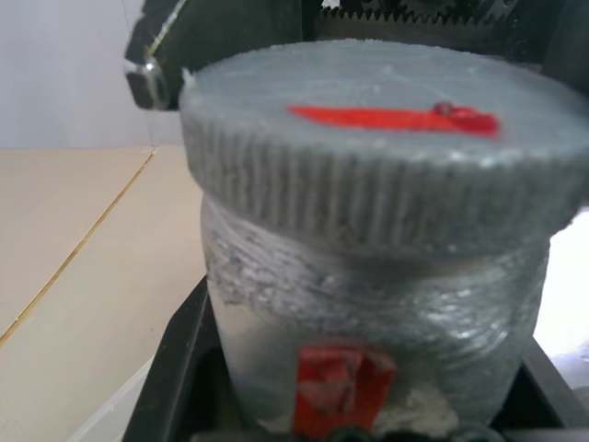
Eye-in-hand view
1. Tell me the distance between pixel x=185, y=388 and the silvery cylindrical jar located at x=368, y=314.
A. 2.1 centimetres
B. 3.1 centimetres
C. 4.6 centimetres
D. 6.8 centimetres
B
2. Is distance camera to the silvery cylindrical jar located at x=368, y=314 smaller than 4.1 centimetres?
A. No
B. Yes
A
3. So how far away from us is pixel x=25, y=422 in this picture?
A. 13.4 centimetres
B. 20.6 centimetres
B
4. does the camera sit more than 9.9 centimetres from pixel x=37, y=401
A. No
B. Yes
B
